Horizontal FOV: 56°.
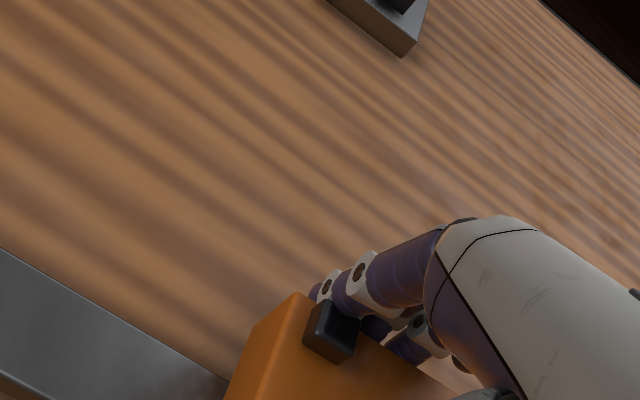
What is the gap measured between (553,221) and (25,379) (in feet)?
1.22

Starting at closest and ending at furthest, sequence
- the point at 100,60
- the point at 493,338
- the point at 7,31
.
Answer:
the point at 493,338 → the point at 7,31 → the point at 100,60

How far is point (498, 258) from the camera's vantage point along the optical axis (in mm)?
117

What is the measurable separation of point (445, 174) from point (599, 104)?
13.68 inches

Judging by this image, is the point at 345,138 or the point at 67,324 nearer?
the point at 67,324

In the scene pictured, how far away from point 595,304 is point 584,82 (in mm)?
633

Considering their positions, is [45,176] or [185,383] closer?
[185,383]

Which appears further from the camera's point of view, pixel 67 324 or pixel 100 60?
pixel 100 60

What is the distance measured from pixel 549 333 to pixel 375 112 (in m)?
0.30

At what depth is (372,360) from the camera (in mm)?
207

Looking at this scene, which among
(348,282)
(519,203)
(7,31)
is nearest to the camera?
(348,282)

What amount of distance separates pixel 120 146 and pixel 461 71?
12.75 inches

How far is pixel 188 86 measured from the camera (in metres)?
0.30

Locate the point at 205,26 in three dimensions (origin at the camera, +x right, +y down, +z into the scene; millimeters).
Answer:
(-64, -98, 337)

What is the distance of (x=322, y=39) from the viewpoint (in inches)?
15.77

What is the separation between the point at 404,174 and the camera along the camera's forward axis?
36.7cm

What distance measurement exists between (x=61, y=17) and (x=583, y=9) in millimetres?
3489

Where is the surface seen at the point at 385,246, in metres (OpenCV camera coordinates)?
(0.035, 0.025, 0.320)

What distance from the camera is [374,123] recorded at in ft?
1.25

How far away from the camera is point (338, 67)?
15.45 inches

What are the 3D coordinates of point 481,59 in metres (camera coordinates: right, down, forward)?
(0.144, -0.125, 0.534)

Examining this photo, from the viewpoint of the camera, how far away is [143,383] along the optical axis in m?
0.20

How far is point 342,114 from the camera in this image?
14.38 inches
